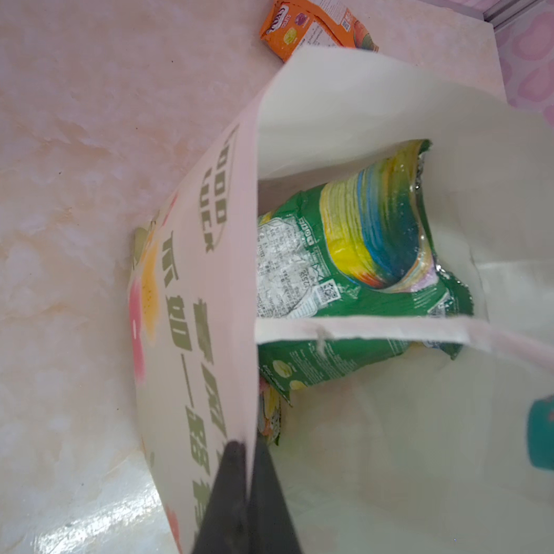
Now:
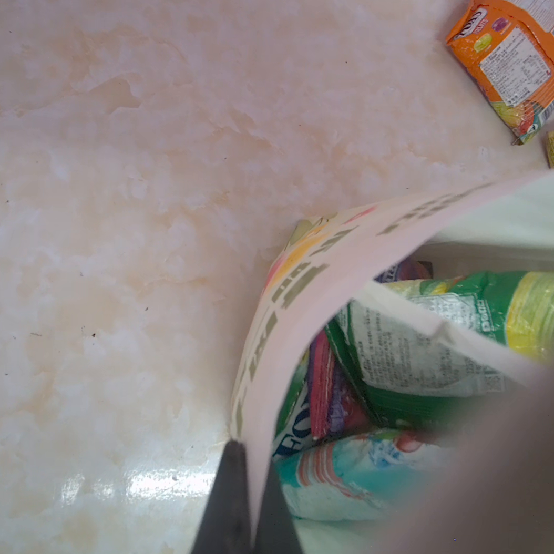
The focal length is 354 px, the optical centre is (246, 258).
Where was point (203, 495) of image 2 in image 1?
[105, 529]
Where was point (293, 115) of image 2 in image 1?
[127, 119]
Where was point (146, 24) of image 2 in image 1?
out of view
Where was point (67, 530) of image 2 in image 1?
out of view
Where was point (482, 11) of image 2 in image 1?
[285, 7]
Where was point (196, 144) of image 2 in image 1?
[21, 162]
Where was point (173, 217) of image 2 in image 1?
[9, 246]
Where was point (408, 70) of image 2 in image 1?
[233, 64]
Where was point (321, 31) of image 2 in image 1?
[141, 32]
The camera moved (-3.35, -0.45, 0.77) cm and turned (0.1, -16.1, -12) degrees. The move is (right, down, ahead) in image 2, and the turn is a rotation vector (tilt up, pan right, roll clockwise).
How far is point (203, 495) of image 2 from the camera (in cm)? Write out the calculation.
Match in image 1: (105, 529)
Lens distortion: small, but non-square pixels can throw off triangulation
Depth ≈ 30.4 cm
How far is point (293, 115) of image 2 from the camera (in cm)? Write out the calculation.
Match in image 1: (127, 119)
Lens distortion: small, but non-square pixels can throw off triangulation
Depth ≈ 34.2 cm
